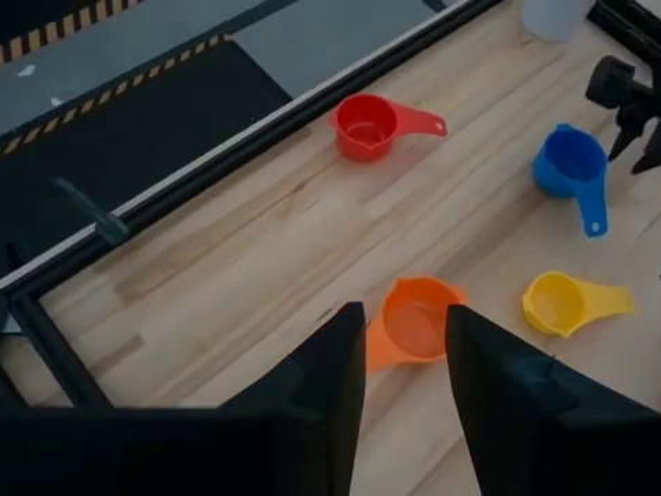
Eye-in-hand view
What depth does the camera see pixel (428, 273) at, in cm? About 49.9 centimeters.
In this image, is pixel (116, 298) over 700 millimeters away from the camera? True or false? False.
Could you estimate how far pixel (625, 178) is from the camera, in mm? About 559 millimeters.
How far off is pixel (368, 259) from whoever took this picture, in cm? About 50.3 centimeters.
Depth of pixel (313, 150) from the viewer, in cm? About 55.7 centimeters.
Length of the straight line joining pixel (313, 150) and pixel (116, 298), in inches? About 10.8 inches.
